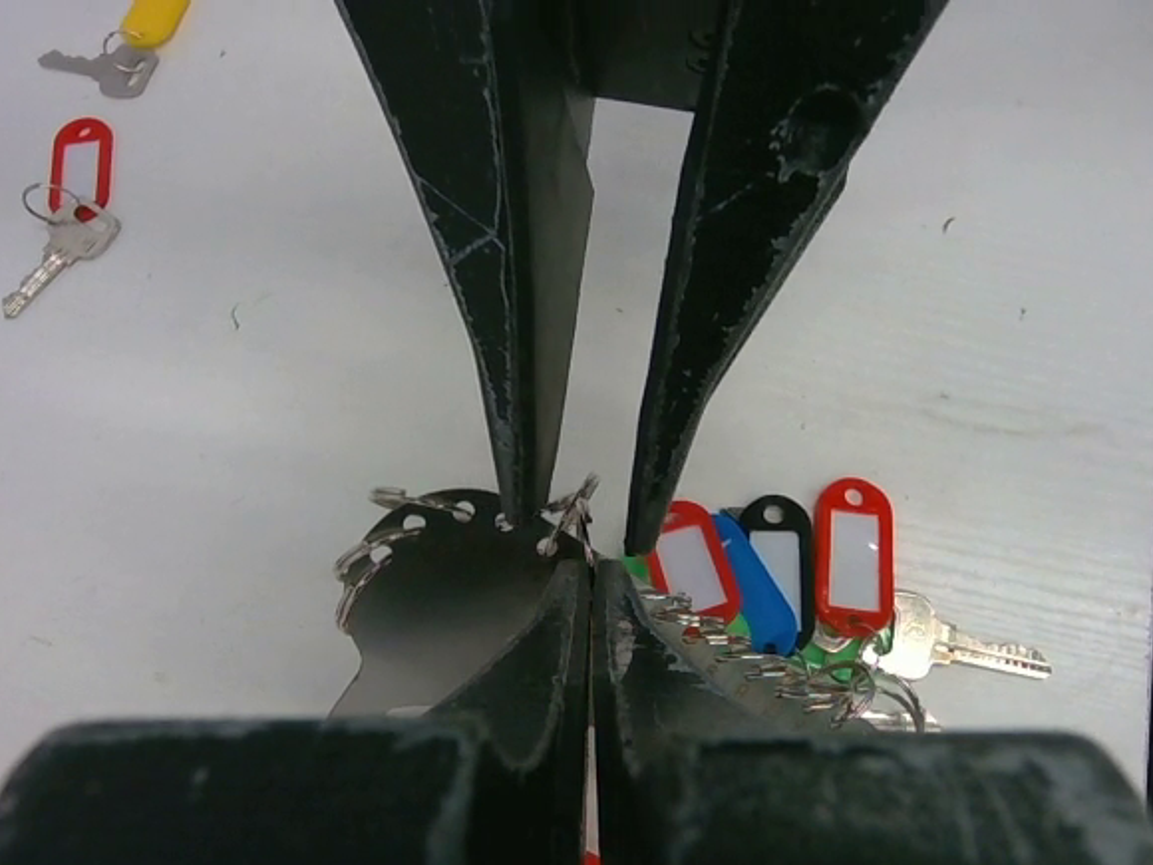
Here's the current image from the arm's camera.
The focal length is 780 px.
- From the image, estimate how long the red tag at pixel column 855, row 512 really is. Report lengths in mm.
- close to 47 millimeters
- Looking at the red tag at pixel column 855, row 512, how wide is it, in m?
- Close to 0.021 meters.
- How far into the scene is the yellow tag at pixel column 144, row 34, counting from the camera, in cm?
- Roughly 31.6 centimeters.
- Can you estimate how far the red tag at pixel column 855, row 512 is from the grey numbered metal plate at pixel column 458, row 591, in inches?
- Best guess: 5.2 inches.
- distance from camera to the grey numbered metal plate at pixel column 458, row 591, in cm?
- I'd say 14.6 centimeters.
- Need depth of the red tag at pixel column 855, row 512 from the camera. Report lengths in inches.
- Roughly 9.1 inches.
